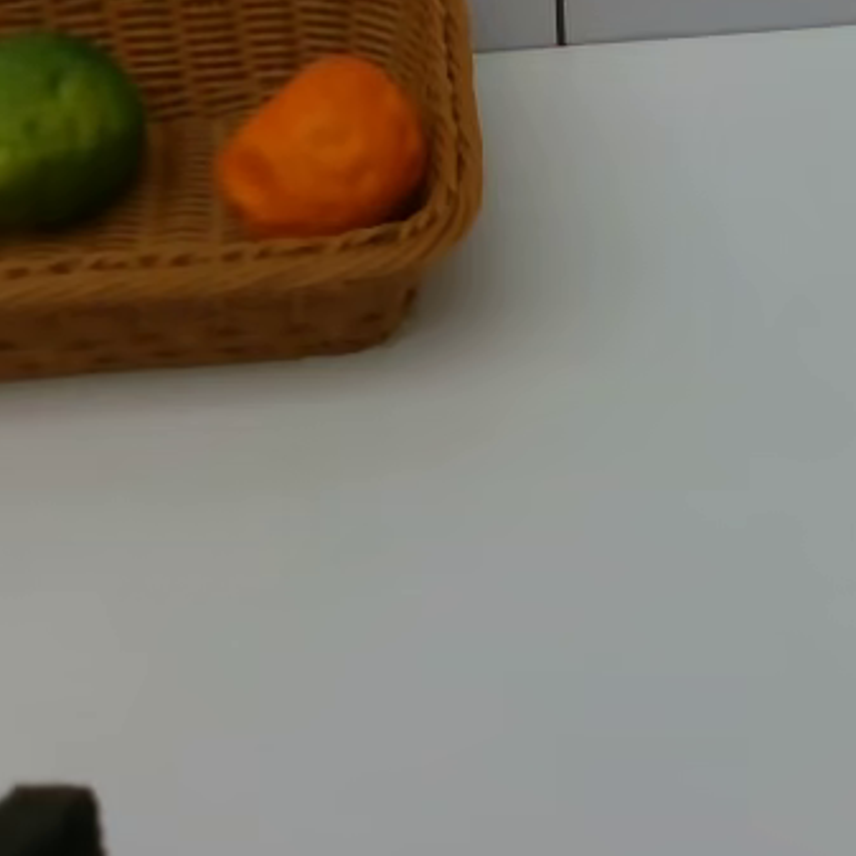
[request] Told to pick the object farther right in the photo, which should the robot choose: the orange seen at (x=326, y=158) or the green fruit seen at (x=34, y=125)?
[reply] the orange
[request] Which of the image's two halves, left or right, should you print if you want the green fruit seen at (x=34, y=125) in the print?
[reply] left
